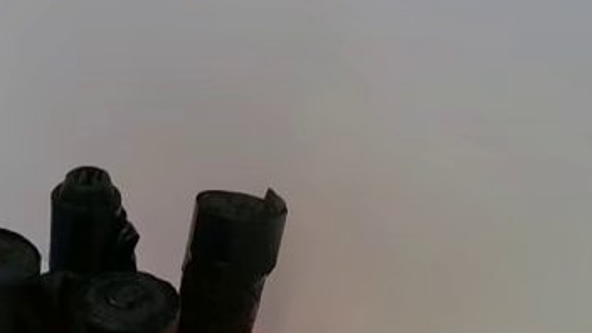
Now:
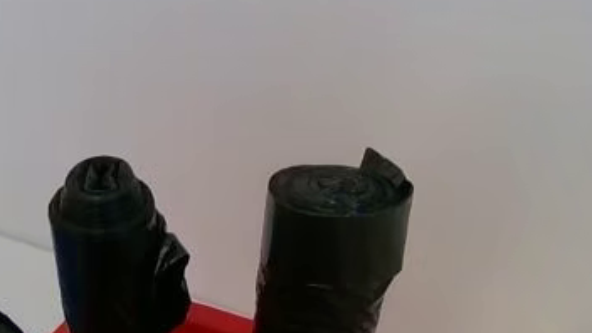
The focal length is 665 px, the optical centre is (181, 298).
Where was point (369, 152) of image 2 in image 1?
[269, 191]
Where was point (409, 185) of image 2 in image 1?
[285, 210]
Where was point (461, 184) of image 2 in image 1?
[340, 228]
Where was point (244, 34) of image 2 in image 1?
[201, 104]
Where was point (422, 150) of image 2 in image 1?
[315, 201]
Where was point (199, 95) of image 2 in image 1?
[164, 142]
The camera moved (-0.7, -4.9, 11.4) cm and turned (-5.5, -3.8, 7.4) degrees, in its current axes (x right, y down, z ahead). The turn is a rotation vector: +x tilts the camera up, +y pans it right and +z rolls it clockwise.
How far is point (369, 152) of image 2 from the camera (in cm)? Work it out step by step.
In image 1: (269, 191)
Lens distortion: small
Without the rotation = (269, 191) rotated by (5.5, 3.8, -7.4) degrees = (297, 109)
Shift in x = 297 - 369 = -72 px
Pixels from centre = 297 - 181 = 116 px
Depth = (focal length * move right - pixels from centre * move ahead) / shift = (665 * (-0.7) - 116 * 11.4) / (-72) = (-465.5 - 1322.4) / (-72) = -1787.9 / (-72) = 24.8 cm
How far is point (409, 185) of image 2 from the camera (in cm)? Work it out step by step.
In image 1: (285, 210)
Lens distortion: small
Without the rotation = (285, 210) rotated by (5.5, 3.8, -7.4) degrees = (316, 127)
Shift in x = 316 - 409 = -93 px
Pixels from centre = 316 - 181 = 135 px
Depth = (focal length * move right - pixels from centre * move ahead) / shift = (665 * (-0.7) - 135 * 11.4) / (-93) = (-465.5 - 1539) / (-93) = -2004.5 / (-93) = 21.6 cm
